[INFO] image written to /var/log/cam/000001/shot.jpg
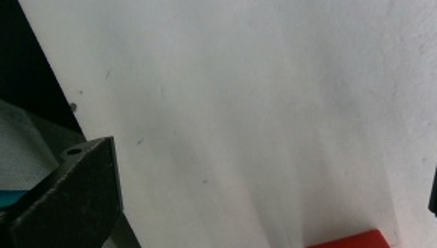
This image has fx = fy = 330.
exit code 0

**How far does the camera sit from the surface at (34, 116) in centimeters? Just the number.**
25.0

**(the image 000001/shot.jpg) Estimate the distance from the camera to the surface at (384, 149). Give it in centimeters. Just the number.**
11.9

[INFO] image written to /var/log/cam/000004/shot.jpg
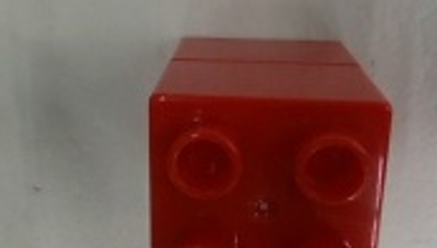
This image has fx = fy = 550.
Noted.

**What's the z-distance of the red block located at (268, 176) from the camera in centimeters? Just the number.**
7.2

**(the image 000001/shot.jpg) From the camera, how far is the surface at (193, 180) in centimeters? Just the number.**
12.7

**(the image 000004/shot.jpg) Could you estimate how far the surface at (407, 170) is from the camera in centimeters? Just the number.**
11.5

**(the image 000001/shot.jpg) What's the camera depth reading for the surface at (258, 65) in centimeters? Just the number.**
11.5

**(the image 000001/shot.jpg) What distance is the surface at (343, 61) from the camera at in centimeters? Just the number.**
11.2

